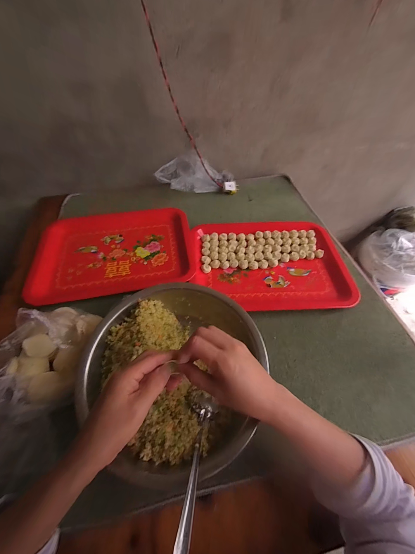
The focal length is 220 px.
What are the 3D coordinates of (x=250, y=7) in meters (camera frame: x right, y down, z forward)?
(0.094, -0.590, 0.476)

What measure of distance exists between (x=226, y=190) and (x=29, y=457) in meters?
0.744

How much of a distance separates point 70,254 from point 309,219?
680mm

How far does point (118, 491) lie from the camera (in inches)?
12.23

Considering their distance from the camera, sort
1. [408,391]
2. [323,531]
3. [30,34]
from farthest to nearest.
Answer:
[30,34]
[408,391]
[323,531]

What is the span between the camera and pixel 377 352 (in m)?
0.419

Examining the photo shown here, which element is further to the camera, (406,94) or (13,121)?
(406,94)

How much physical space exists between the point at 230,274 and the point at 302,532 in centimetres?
42.5

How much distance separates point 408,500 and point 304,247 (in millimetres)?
452

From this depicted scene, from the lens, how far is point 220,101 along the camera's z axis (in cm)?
59.8

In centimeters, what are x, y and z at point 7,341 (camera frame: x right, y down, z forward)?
(-33.6, 10.8, 36.5)

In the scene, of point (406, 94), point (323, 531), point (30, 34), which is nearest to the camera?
point (323, 531)

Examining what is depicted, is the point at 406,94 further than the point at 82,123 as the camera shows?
Yes

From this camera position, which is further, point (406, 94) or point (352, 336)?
point (406, 94)

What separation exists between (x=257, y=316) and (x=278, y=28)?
672 mm

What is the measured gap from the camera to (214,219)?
643 millimetres

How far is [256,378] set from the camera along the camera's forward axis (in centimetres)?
25.2

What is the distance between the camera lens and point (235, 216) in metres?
0.658

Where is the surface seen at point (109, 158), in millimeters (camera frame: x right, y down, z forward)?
(-279, -335, 618)

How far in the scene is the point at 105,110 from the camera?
0.558m

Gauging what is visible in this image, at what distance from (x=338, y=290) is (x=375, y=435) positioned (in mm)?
266

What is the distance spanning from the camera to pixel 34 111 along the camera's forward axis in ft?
1.805

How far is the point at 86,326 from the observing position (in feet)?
1.292
